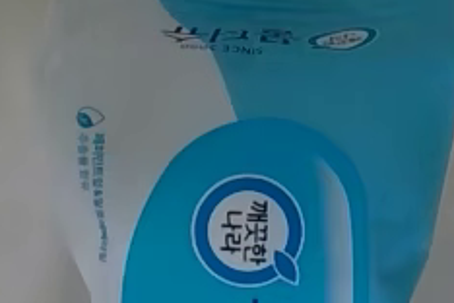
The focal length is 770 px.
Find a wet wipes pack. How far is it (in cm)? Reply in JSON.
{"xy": [251, 109], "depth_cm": 13.9}
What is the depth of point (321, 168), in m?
0.14
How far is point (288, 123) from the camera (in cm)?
13.9
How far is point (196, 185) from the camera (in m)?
0.14
